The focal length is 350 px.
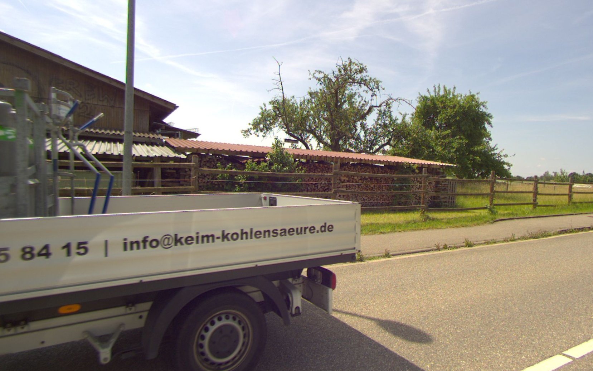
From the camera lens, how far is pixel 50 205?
2.18 meters

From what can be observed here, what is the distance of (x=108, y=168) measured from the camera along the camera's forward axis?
235 centimetres

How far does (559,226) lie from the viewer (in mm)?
11095

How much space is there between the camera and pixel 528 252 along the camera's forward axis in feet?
25.2

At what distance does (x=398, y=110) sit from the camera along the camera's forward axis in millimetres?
24391

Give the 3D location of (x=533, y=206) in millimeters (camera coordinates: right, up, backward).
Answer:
(10040, -867, -14841)

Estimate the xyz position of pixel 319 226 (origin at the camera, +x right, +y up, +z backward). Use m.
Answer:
(0.18, -0.32, -2.83)

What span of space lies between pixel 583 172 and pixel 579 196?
225 ft

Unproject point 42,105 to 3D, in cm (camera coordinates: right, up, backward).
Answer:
(-158, 48, -221)

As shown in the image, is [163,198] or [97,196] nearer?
[97,196]

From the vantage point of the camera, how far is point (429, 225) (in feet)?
34.9

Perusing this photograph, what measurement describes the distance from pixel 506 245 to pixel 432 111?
2300cm

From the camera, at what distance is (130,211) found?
2.42 meters

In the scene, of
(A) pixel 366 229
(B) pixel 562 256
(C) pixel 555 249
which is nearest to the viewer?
(A) pixel 366 229

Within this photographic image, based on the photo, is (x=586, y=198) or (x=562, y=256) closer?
(x=562, y=256)

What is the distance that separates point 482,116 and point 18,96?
2797 centimetres

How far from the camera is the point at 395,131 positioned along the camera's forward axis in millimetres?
22905

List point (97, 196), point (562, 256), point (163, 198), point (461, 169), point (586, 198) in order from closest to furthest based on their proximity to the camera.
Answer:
point (97, 196)
point (163, 198)
point (562, 256)
point (586, 198)
point (461, 169)

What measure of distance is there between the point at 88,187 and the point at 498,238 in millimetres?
9729

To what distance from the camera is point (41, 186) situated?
7.08 feet

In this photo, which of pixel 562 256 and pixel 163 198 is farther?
pixel 562 256

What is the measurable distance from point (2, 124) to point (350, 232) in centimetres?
246

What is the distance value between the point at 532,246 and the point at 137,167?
889 centimetres
